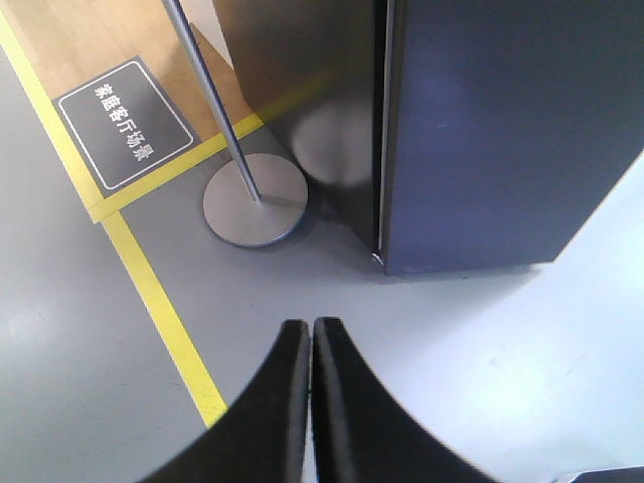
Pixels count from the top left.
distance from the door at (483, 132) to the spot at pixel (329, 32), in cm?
25 centimeters
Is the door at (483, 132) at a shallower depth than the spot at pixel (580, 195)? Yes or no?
yes
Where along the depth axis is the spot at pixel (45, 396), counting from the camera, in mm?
1141 millimeters
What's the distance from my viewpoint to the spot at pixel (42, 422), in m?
1.12 meters
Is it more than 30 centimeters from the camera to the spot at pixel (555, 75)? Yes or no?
yes
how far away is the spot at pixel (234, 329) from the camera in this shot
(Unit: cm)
114 centimeters
